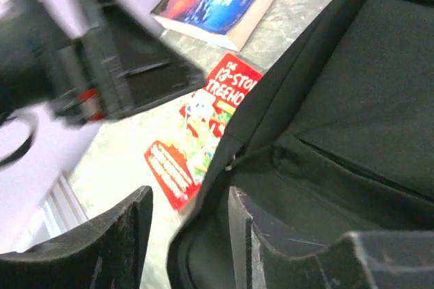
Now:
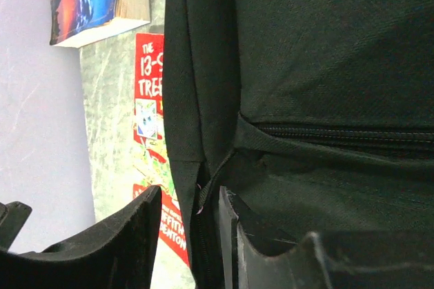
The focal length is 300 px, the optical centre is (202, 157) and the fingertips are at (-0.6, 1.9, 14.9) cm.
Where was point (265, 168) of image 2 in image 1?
[278, 166]
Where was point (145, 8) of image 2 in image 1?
[242, 42]
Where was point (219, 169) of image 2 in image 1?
[253, 153]
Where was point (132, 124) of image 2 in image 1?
[184, 102]
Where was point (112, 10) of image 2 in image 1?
[226, 30]
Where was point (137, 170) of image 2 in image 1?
[167, 132]
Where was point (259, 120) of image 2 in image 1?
[298, 137]
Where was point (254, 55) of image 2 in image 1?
[319, 99]
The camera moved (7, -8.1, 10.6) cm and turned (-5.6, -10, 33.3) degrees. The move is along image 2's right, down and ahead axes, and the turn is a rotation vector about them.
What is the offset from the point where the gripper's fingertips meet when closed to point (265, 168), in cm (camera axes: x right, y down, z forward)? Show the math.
Match in image 1: (278, 166)
Lens distortion: small
Without the rotation = (278, 166) rotated by (5.6, 10, -33.3) degrees = (318, 76)
Parallax in y = 76 - 168 = -92 px
Pixels from centre = 76 - 157 = -81 px
Depth = (focal length * move down - pixels from centre * move ahead) / parallax = (300 * (-8.1) - (-81) * 10.6) / (-92) = (-2430 - (-858.6)) / (-92) = -1571.4 / (-92) = 17.1 cm
Right of the camera = (x - centre x) * depth / focal length = (265 - 202) * 17.1 / 300 = 3.6 cm
Down from the camera = (y - centre y) * depth / focal length = (168 - 157) * 17.1 / 300 = 0.6 cm
Offset = (right, down, depth) - fingertips = (3.6, 0.6, 17.1) - (-0.6, 1.9, 14.9) = (4.2, -1.3, 2.2) cm
Is that point where the fingertips would close? no
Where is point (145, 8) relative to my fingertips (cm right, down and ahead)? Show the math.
Match in image 1: (242, 42)
Lens distortion: small
Without the rotation = (242, 42) rotated by (5.6, 10, -33.3) degrees = (213, -13)
Parallax in x = 213 - 145 = 68 px
Pixels from centre = 213 - 202 = 11 px
Depth = (focal length * move right - pixels from centre * move ahead) / parallax = (300 * 7 - 11 * 10.6) / 68 = (2100 - 116.6) / 68 = 1983.4 / 68 = 29.2 cm
Right of the camera ~ -5.6 cm
Down from the camera ~ -14.7 cm
Offset = (right, down, depth) - fingertips = (-5.6, -14.7, 29.2) - (-0.6, 1.9, 14.9) = (-5.0, -16.6, 14.3) cm
Is that point where the fingertips would close? no
